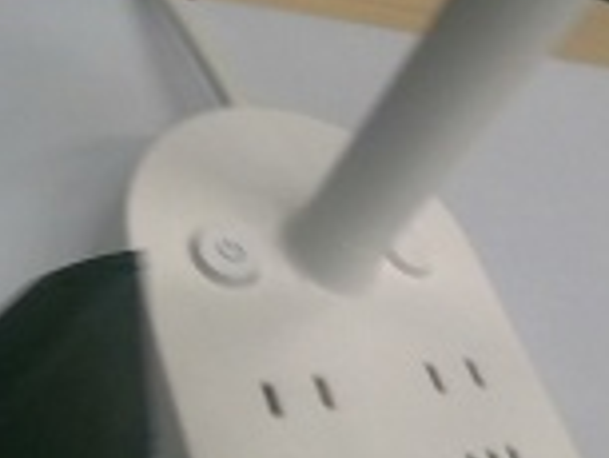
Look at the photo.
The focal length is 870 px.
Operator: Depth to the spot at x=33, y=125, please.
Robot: approx. 9.4 inches
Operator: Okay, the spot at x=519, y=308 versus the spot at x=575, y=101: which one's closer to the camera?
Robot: the spot at x=519, y=308
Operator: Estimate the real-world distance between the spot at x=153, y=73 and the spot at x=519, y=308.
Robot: approx. 5.5 inches
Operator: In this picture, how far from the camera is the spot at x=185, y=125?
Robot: approx. 8.7 inches
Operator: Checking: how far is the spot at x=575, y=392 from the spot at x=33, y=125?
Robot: approx. 7.0 inches
